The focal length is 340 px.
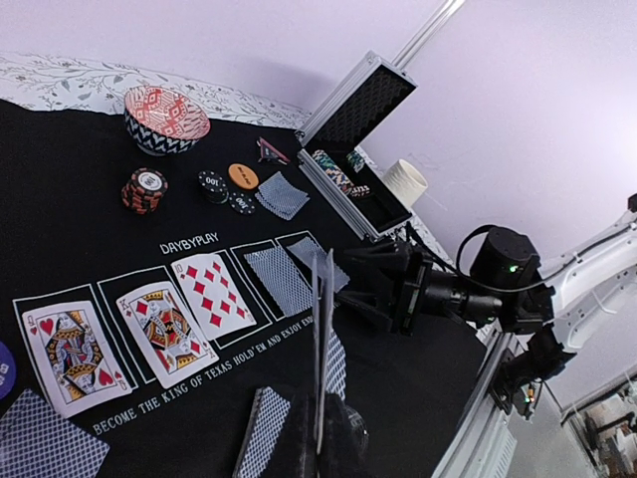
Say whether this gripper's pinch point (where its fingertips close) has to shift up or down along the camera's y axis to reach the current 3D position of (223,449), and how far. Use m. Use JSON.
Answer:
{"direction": "down", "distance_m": 0.113}

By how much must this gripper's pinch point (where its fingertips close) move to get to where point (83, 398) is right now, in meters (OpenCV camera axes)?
(-0.157, 0.058, 0.079)

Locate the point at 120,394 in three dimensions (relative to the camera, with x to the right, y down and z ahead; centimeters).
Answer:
(-13.6, 11.2, 19.2)

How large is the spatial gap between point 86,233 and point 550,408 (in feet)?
3.12

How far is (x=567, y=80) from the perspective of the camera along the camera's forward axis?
600mm

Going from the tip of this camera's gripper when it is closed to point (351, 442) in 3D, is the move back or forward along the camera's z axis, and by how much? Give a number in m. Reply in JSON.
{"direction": "back", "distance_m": 0.028}

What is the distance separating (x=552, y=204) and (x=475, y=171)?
0.21 metres

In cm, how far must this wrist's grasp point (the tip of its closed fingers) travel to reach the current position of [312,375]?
24.3

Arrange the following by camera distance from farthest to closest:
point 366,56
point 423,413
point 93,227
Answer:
1. point 366,56
2. point 423,413
3. point 93,227

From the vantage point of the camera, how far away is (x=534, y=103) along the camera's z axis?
0.66m

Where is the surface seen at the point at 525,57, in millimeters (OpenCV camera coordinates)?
(525, -445, 660)

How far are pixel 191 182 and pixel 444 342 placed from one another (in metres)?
0.45

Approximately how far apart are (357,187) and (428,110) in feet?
1.29

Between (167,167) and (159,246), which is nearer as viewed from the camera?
(159,246)

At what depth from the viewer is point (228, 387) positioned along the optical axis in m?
0.26

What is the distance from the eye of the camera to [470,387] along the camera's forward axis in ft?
1.54

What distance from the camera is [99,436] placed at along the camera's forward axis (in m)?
0.17

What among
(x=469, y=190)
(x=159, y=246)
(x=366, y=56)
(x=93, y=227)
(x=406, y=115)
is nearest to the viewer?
(x=93, y=227)

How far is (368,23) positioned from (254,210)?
58.5 centimetres

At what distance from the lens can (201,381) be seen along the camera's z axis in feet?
0.81

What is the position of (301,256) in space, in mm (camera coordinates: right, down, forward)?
(-19, 28, 435)

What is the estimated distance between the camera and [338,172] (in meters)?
0.58

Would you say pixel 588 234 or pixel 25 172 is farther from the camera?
pixel 588 234

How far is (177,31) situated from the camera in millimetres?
491

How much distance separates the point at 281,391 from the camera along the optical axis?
28.7cm

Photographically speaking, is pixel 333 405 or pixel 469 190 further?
pixel 469 190

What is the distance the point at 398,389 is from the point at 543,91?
29.60 inches
